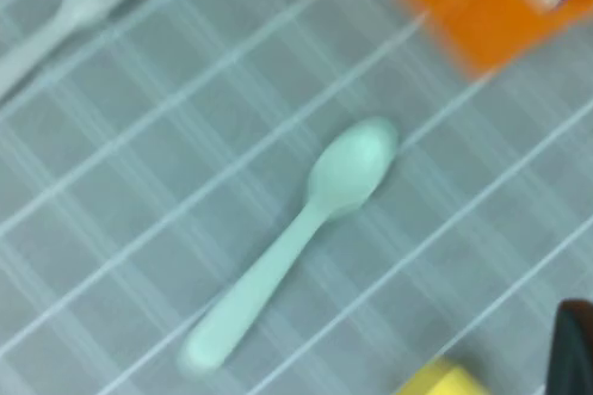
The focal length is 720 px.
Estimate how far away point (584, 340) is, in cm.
10.1
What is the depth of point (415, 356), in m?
0.375
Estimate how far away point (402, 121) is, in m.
0.391
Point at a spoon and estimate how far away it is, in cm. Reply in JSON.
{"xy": [352, 165], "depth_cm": 38.3}
